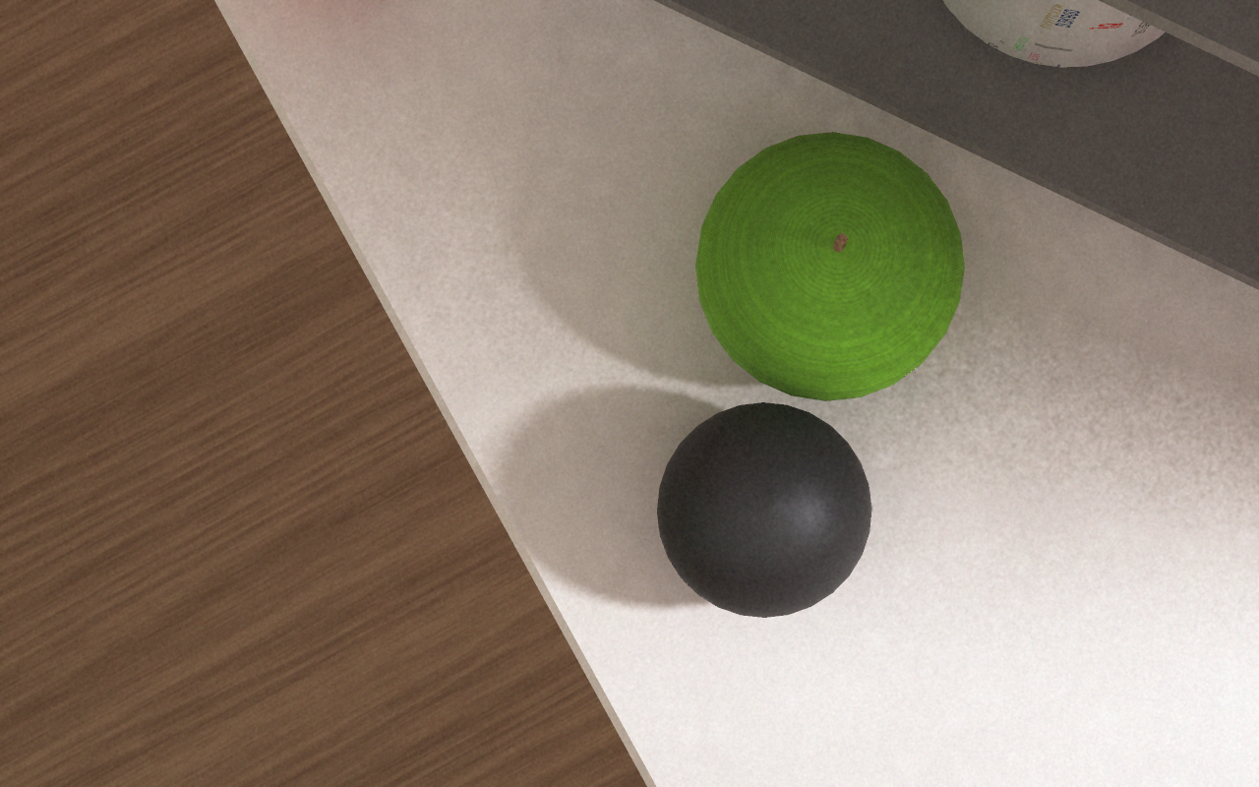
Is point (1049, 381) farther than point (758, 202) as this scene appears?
Yes

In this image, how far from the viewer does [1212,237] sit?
68.5 centimetres

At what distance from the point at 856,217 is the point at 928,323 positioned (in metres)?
0.03

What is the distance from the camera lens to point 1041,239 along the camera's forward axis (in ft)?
2.27

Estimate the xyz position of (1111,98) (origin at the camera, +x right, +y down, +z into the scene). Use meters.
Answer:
(0.117, -0.072, 0.689)

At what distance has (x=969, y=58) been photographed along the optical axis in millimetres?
690

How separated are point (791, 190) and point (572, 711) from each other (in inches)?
32.42

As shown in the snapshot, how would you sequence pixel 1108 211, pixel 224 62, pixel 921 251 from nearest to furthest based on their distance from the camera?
pixel 921 251, pixel 1108 211, pixel 224 62

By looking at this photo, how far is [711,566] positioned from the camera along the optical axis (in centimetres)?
64.3

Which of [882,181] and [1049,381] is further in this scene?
[1049,381]

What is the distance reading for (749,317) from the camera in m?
0.64

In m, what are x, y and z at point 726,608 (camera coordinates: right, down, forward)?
(0.022, 0.050, 0.654)

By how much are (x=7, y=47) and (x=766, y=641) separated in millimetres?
899

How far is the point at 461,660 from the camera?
56.57 inches

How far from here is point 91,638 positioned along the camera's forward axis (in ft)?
4.72

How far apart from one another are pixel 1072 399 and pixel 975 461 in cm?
2.8

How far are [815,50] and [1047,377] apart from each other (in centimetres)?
9.7

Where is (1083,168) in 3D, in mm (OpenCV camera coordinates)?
(110, -54, 687)

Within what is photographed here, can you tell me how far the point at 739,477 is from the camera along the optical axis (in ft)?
2.09

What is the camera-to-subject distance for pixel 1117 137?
2.256 feet

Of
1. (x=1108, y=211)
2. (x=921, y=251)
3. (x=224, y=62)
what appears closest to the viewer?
(x=921, y=251)
